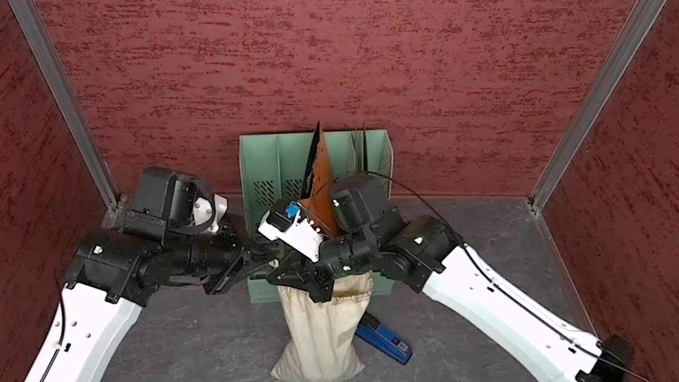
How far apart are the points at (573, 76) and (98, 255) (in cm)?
104.1
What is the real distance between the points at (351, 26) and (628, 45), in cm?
57.0
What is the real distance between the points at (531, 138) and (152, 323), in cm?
101.9
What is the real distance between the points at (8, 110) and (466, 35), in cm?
90.7
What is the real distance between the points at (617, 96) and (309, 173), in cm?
70.6
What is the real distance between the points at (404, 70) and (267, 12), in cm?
31.6
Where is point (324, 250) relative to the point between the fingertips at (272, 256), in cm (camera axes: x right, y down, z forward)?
7.5, -0.9, -4.5
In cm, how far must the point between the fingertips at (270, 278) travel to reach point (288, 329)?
10.8
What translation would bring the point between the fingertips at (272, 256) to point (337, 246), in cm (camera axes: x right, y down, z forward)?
9.3, -1.6, -5.5
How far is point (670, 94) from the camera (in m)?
0.834
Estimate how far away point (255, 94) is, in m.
1.018
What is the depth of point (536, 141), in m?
1.126
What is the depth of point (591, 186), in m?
1.058
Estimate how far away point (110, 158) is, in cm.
117.6
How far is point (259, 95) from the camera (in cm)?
101.9
